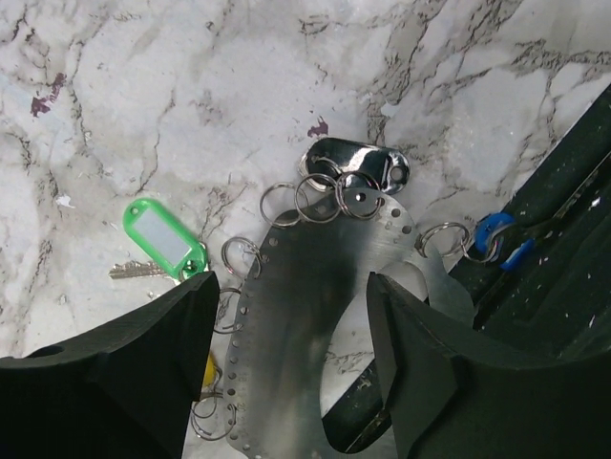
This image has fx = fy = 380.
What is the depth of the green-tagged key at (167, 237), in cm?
19.8
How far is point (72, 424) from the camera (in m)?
0.061
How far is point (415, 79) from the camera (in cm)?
17.1
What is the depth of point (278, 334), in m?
0.190
